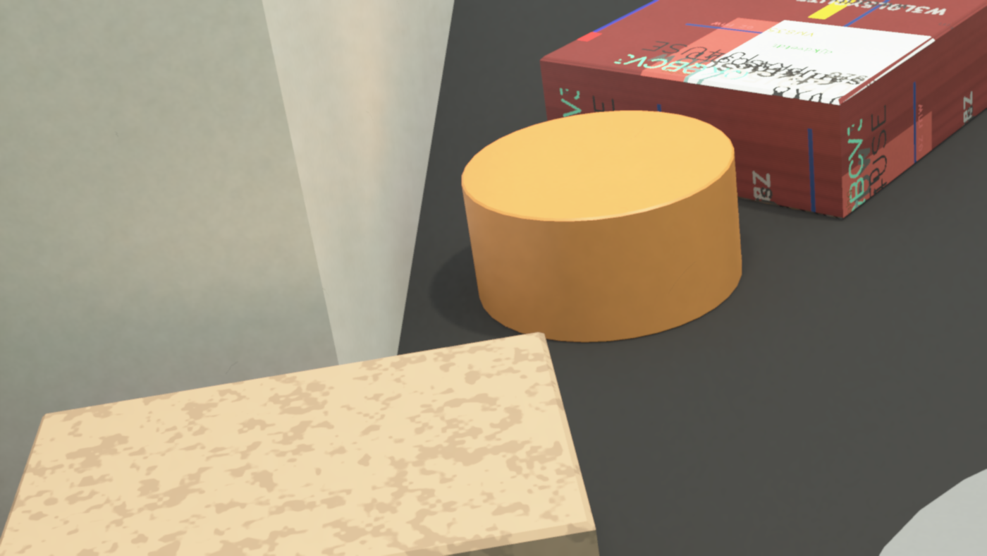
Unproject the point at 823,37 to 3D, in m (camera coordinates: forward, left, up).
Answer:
(0.333, -0.074, 0.054)

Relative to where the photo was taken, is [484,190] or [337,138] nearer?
[337,138]

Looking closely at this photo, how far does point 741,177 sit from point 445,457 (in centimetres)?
15.9

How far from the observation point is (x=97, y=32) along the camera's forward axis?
0.203m

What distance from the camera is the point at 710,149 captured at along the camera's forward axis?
28.7cm

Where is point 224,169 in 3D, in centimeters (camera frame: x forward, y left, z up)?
(21.1, 3.8, 1.5)

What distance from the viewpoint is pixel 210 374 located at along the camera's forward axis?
227mm

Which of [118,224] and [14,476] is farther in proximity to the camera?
[14,476]

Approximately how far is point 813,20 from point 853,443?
0.453 feet

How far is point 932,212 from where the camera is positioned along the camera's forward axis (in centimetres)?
30.8

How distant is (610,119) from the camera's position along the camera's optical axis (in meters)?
0.308

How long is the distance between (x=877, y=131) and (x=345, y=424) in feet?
0.540

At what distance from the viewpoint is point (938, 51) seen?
0.326 m

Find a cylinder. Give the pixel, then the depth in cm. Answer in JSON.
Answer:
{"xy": [604, 225], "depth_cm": 26.7}

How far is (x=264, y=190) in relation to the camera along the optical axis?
0.698 ft

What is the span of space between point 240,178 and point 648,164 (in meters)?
0.098

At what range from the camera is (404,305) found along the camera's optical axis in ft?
0.990

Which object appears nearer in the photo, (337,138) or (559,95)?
(337,138)
